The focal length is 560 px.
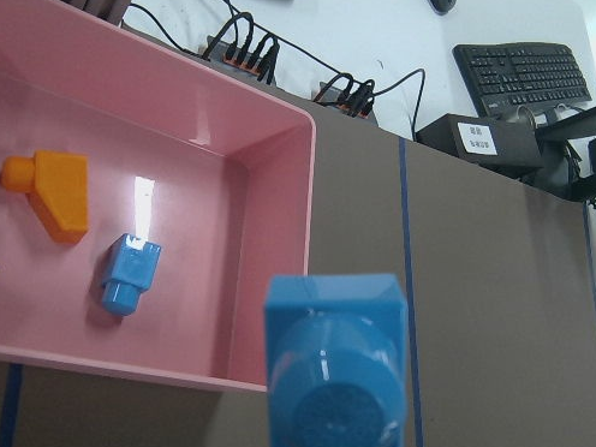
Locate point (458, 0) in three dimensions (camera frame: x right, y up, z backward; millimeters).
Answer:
(318, 442, -1122)

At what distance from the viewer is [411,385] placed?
1.963 ft

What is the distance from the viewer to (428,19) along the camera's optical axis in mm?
1037

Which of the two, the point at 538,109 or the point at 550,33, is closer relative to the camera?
the point at 538,109

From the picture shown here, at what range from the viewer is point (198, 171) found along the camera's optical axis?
1.738 feet

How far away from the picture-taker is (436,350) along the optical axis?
2.091 ft

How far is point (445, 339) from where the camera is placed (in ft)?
2.135

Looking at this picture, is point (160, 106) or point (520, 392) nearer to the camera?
point (160, 106)

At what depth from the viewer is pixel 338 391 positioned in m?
0.118

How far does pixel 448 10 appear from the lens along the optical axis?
1.067 m

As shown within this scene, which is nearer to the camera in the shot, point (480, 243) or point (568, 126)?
point (480, 243)

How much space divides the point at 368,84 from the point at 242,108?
1.035 feet

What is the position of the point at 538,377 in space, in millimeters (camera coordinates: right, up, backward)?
(315, -202, -727)

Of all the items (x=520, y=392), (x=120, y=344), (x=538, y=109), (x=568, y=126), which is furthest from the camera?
(x=538, y=109)

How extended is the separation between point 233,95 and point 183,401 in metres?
0.257

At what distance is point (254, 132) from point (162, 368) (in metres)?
0.222

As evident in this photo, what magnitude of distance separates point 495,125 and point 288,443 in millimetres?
892

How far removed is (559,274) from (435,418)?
35.7 cm

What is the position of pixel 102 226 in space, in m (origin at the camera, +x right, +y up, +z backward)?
(-0.161, -0.003, -0.461)

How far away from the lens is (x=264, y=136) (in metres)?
0.522

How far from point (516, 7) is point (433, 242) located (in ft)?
2.690

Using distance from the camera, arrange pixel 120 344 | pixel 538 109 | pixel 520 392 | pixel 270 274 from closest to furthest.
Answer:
1. pixel 120 344
2. pixel 270 274
3. pixel 520 392
4. pixel 538 109

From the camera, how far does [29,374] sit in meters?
0.398
